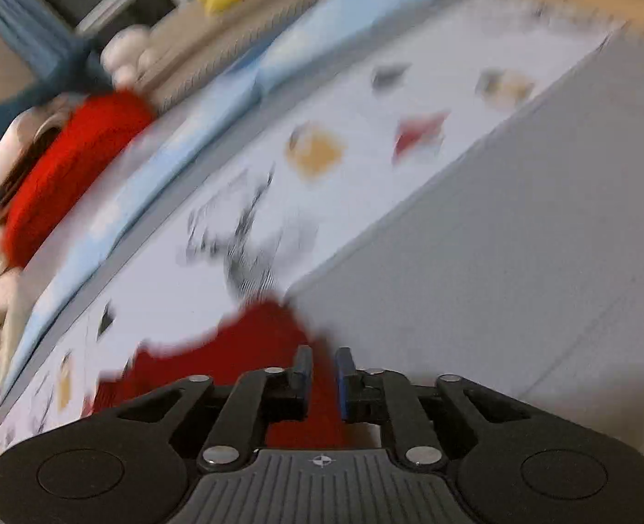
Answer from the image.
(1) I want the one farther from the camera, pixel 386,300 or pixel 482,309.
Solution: pixel 386,300
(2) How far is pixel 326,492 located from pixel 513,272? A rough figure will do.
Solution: approx. 10 in
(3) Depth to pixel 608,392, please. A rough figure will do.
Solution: approx. 6 in
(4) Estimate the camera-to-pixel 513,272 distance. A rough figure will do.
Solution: approx. 9 in
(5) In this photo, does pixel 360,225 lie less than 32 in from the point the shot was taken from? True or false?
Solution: true
